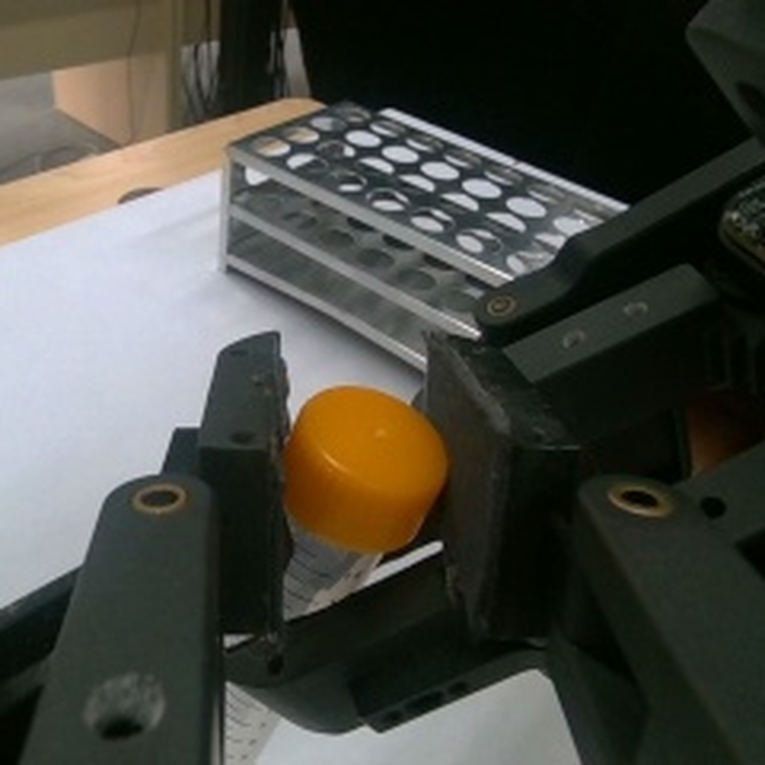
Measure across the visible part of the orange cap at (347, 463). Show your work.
Physical span: about 2.0 cm
Opposite edges: (291, 435), (431, 505)
Apparent span = sqrt((431 - 291)^2 + (505 - 435)^2) = 157 px
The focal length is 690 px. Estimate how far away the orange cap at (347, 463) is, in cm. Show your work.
Depth = focal length * physical span / apparent span = 690 * 2.0 / 157 = 8.8 cm
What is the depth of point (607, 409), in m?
0.110
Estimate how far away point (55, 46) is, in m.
1.500
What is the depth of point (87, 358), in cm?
32.0
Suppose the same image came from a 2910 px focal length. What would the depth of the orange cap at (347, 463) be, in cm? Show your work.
Depth = focal length * physical span / apparent span = 2910 * 2.0 / 157 = 37.1 cm
